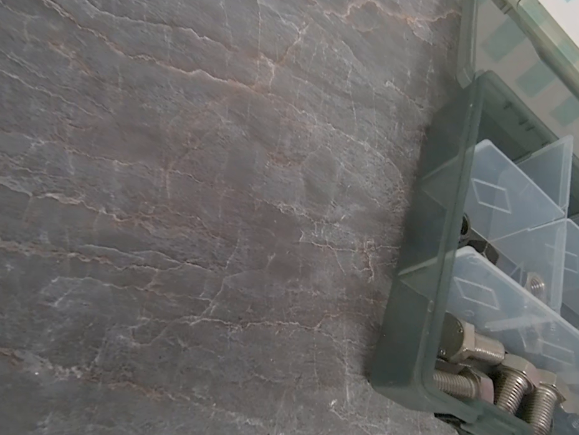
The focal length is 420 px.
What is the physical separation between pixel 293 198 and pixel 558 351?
17.8 centimetres

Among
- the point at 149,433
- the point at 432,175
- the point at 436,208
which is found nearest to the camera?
the point at 149,433

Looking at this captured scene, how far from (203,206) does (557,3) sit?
0.44 metres

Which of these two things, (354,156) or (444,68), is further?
(444,68)

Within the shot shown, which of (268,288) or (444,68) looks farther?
(444,68)

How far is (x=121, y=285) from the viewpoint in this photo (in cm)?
17.5

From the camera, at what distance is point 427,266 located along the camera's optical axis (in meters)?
0.21

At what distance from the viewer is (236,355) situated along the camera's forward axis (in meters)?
0.19

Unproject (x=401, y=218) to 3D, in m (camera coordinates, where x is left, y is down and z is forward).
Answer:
(-0.071, 0.002, 0.263)

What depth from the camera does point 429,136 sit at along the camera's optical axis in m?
0.30

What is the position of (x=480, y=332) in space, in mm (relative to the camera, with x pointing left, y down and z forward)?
(-118, 67, 248)

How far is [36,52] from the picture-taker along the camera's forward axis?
0.19 meters

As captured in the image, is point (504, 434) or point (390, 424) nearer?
point (504, 434)

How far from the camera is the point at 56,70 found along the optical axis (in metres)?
0.19

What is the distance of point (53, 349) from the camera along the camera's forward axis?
156 mm

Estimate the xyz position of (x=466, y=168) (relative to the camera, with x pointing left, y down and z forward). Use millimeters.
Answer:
(-96, -24, 227)

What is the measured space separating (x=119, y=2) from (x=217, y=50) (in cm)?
5.0

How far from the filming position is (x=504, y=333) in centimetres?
23.9

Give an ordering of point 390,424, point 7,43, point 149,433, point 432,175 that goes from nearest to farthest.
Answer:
point 149,433 < point 7,43 < point 390,424 < point 432,175

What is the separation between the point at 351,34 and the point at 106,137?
179 millimetres

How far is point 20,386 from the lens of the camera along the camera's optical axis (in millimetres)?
148

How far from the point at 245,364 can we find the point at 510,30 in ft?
1.25

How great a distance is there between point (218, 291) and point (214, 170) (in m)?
0.06
